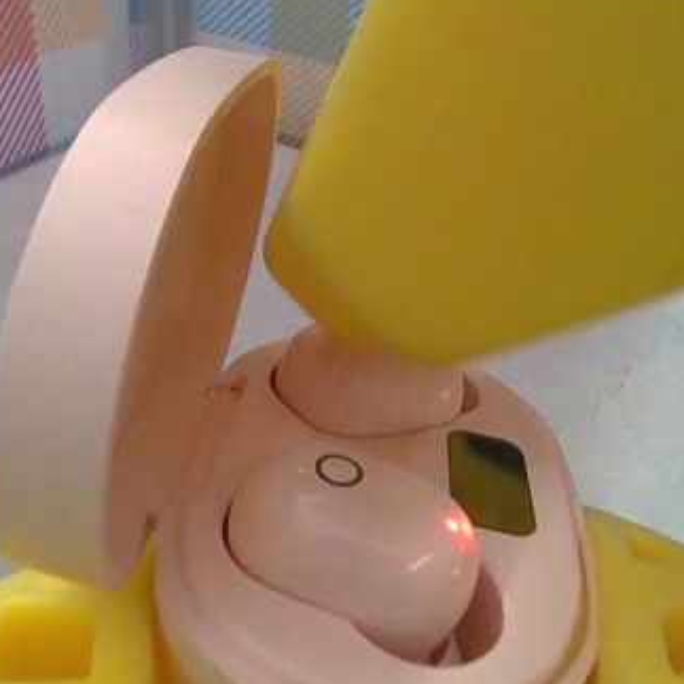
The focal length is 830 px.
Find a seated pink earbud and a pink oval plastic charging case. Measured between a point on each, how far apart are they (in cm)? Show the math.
Seated pink earbud: pixel (337, 528), depth: about 6.3 cm
Pink oval plastic charging case: pixel (98, 483), depth: about 5.2 cm
Offset in the image plane: about 1.6 cm
Depth offset = 6.3 - 5.2 = 1.1 cm
Total distance = sqrt(offset in the image plane^2 + depth offset^2) = sqrt(1.6^2 + 1.1^2) = 1.9 cm
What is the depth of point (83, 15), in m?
0.796
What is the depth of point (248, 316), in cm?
58.4
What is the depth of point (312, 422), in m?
0.083
